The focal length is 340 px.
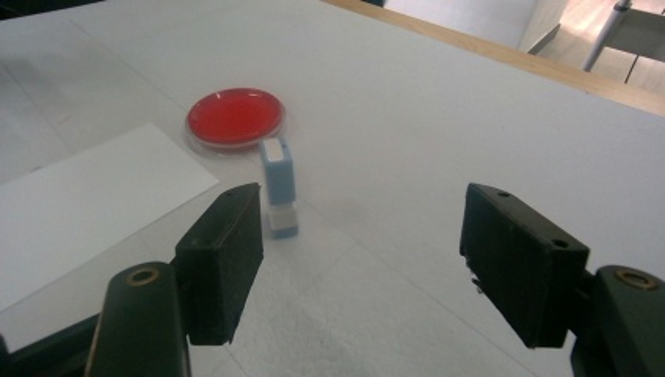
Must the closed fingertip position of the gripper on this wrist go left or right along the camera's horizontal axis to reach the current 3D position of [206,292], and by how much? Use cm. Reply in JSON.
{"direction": "left", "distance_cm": 3.4}

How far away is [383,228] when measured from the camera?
0.215m

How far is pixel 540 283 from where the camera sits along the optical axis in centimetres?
6.9

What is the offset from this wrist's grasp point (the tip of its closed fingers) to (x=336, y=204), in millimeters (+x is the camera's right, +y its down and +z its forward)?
(-6, 5, 116)

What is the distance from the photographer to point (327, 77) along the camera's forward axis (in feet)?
1.149

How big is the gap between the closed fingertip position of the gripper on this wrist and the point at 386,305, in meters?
0.090

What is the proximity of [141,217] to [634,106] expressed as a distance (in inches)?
18.82

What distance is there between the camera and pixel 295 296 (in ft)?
0.600

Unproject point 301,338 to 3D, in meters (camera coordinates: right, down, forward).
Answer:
(-0.015, 0.074, 0.167)

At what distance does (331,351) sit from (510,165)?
0.633 ft

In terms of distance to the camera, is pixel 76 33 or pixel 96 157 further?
pixel 76 33

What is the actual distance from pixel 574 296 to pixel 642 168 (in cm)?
27.6

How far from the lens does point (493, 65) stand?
0.378m

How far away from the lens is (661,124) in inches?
11.94

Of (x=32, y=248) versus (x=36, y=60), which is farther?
(x=36, y=60)

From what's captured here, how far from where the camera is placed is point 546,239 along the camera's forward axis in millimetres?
69

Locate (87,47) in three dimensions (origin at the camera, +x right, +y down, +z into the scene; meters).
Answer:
(-0.281, -0.161, 0.389)

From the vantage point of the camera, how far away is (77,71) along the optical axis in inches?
13.81

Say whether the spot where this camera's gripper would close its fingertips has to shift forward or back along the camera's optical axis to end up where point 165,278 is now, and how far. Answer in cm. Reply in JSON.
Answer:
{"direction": "back", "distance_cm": 4.8}

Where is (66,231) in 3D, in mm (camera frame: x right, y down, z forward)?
(-164, 27, 209)

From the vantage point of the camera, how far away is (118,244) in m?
0.204

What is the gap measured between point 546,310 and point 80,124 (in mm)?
346

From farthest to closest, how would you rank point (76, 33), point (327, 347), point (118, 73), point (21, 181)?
point (76, 33), point (118, 73), point (21, 181), point (327, 347)

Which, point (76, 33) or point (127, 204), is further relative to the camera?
point (76, 33)

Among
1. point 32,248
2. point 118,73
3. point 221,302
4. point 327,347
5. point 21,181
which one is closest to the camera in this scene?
point 221,302

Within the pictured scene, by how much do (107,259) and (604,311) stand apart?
0.225 meters

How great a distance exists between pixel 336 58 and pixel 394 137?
149mm
